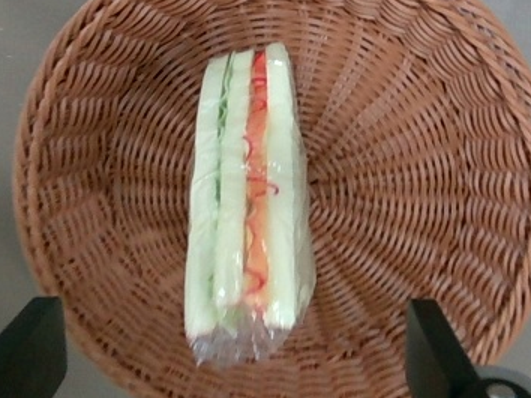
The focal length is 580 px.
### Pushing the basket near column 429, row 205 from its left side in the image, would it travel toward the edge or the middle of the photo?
The edge

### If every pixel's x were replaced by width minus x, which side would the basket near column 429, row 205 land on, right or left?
Left

